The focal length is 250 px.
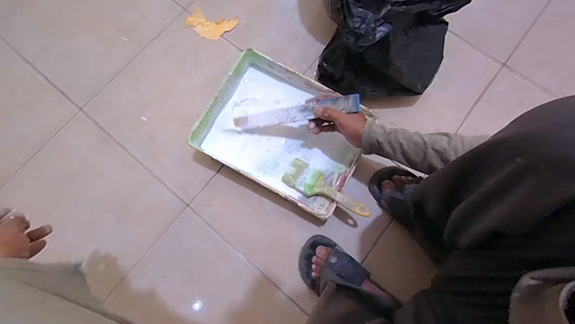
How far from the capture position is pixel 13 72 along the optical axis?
2.291ft

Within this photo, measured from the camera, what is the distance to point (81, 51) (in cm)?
72.1

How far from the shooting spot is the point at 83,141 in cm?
66.2

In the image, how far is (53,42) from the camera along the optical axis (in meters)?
0.73

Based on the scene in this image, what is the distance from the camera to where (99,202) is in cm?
61.9

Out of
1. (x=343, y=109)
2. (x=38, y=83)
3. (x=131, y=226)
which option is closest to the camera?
(x=343, y=109)

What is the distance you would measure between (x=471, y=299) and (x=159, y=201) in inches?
25.09

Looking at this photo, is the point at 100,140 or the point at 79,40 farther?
the point at 79,40

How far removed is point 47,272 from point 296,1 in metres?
0.81

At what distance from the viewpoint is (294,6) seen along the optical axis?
73.5cm

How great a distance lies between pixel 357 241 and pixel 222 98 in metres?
0.46

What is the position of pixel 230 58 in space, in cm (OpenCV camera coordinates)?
(-16.0, -28.9, 69.8)

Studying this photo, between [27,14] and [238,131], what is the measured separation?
76.6 cm

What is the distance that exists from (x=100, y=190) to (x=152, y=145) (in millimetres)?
169

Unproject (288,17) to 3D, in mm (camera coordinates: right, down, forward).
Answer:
(1, -424, 735)

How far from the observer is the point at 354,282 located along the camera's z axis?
19.77 inches

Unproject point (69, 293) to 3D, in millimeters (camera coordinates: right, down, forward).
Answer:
(-212, 127, 243)

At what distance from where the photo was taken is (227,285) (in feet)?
1.86

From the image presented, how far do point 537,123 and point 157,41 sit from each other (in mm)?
843

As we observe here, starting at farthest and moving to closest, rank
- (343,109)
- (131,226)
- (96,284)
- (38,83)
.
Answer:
(38,83), (131,226), (96,284), (343,109)

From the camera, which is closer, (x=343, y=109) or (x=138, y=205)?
(x=343, y=109)

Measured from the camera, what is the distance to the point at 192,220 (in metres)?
0.60

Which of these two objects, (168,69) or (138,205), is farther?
(168,69)
